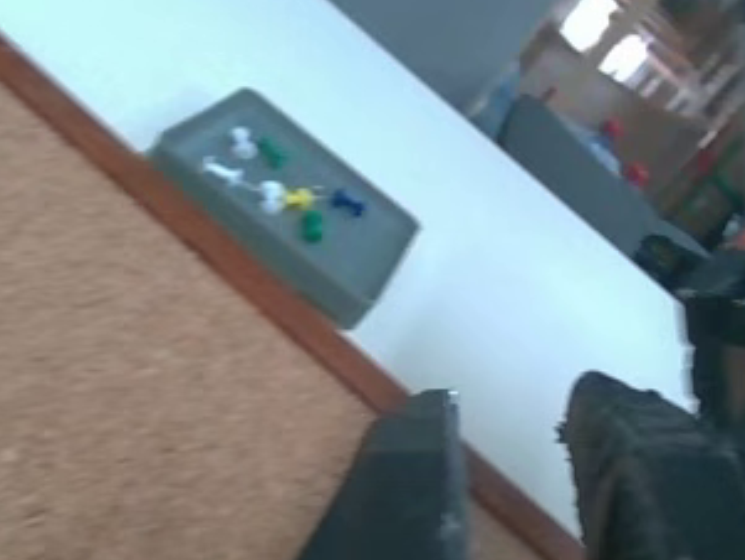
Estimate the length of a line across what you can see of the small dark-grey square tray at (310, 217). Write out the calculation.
Real size ≈ 8.9 cm
Opposite edges: (189, 119), (389, 282)
Size in the image = √((389 − 189)² + (282 − 119)²) = 258 px
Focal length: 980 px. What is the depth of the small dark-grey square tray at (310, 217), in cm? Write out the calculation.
Distance = focal length × real size ÷ size in the image = 980 × 8.9 ÷ 258 = 33.8 cm
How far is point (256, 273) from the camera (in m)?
0.281
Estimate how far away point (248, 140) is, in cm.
35.8
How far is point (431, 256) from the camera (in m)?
0.413
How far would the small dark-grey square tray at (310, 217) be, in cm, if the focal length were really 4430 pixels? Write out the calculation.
Distance = focal length × real size ÷ size in the image = 4430 × 8.9 ÷ 258 = 152.8 cm
